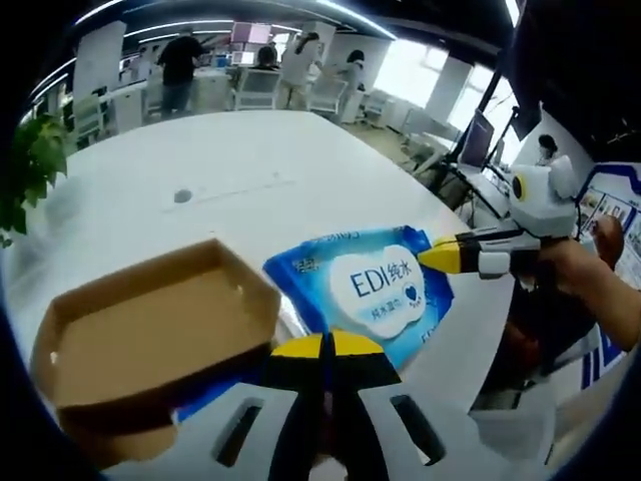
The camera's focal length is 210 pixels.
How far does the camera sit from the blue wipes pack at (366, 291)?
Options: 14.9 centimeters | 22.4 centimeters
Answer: 14.9 centimeters
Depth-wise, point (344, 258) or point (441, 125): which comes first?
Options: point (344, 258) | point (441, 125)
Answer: point (344, 258)
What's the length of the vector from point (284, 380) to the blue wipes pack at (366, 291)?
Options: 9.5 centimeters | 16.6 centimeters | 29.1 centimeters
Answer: 9.5 centimeters
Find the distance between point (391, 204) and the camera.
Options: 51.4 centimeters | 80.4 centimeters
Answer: 51.4 centimeters
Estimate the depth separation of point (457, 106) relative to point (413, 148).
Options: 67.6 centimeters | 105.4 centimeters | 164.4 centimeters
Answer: 105.4 centimeters
